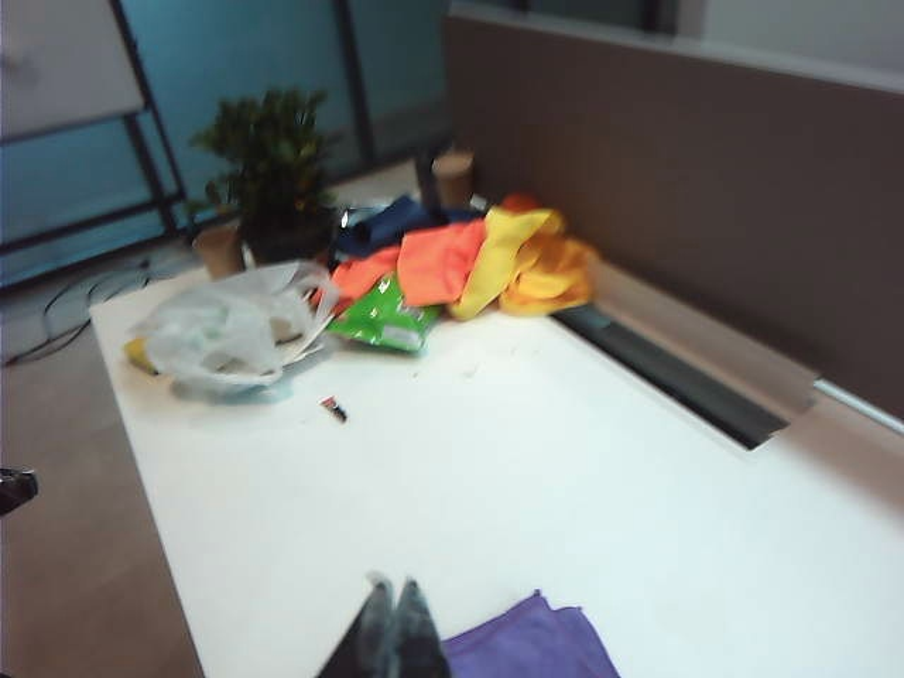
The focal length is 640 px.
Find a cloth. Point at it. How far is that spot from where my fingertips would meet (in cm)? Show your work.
Where the fingertips would meet: pixel (400, 587), depth ≈ 9.6 cm
Cloth: pixel (438, 257), depth ≈ 94.7 cm
Forward = object depth - fingertip depth = 94.7 - 9.6 = 85.1 cm
Right of the fingertips ≈ -2.3 cm
Down from the fingertips ≈ -15.4 cm
Straight-line distance = sqrt(forward^2 + right^2 + down^2) = sqrt(85.1^2 + (-2.3)^2 + (-15.4)^2) = 86.5 cm
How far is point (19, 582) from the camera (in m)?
1.473
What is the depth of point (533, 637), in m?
0.530
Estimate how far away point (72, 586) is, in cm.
144.3
